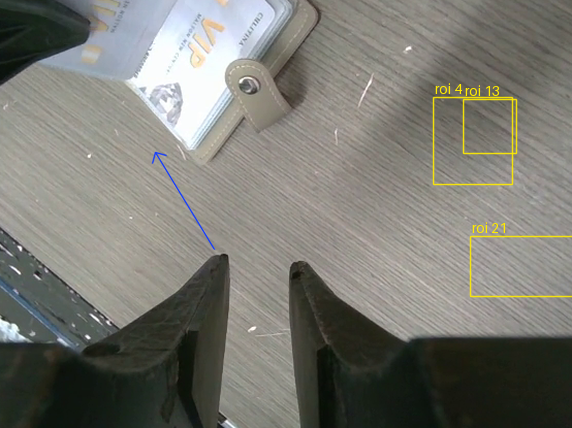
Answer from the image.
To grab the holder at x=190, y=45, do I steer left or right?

Left

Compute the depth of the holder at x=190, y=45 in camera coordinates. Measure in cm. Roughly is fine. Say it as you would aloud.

Twenty-two centimetres

